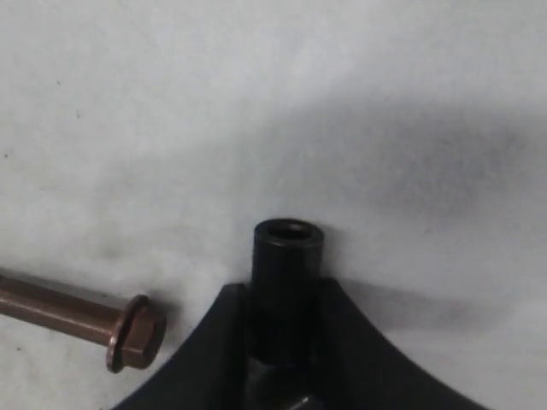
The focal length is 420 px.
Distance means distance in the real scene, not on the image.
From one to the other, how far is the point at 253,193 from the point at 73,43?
0.06 meters

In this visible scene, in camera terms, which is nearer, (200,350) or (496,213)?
(200,350)

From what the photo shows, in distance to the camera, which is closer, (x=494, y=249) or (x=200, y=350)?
(x=200, y=350)

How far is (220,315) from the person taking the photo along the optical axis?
3.81 inches

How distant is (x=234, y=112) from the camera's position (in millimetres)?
102

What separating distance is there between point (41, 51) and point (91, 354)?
0.276 feet

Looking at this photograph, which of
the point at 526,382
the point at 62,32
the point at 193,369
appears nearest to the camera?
the point at 193,369

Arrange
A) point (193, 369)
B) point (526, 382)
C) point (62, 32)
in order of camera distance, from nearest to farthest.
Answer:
point (193, 369) → point (62, 32) → point (526, 382)

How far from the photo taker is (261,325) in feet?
0.35

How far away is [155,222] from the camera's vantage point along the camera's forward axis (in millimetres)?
111

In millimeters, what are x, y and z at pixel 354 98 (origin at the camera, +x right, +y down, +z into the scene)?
(19, -21, 100)

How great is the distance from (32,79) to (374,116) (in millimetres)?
82

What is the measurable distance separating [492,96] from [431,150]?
0.02 m

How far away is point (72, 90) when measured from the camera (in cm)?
10.2

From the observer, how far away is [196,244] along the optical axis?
112 millimetres

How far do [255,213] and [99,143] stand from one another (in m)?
0.04

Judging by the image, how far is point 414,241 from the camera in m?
0.11

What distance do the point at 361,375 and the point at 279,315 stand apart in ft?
0.11

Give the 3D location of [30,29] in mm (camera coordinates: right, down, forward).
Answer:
(-57, -37, 99)

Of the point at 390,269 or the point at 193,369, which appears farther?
the point at 390,269

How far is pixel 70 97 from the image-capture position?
0.335 ft

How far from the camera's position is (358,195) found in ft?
0.35

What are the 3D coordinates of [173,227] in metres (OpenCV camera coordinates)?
(-0.027, 0.011, 0.111)
